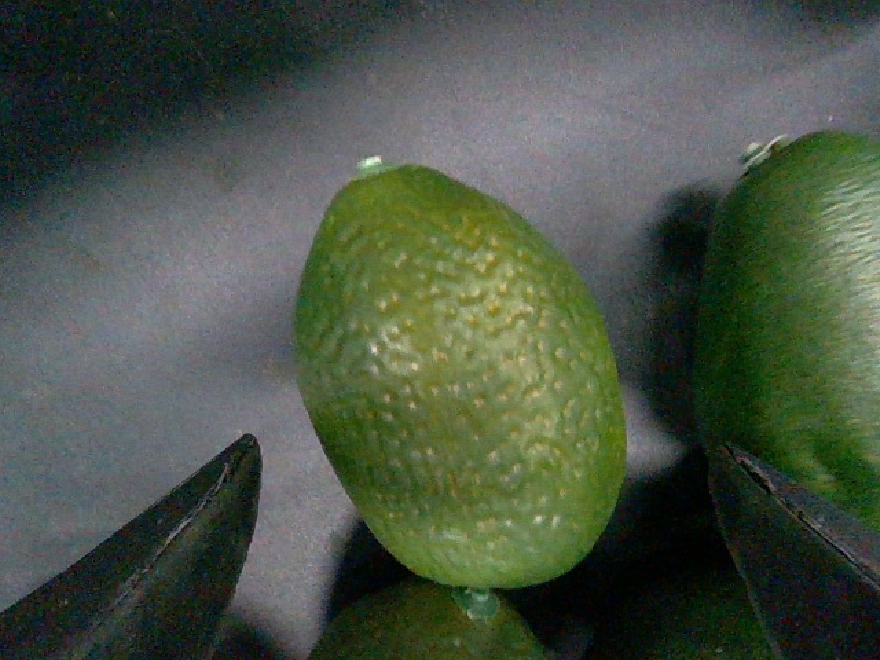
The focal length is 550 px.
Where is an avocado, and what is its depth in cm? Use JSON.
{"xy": [462, 373], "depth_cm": 7.9}
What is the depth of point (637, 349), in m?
0.13
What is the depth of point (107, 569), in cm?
6.6
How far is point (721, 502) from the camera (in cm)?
9.9
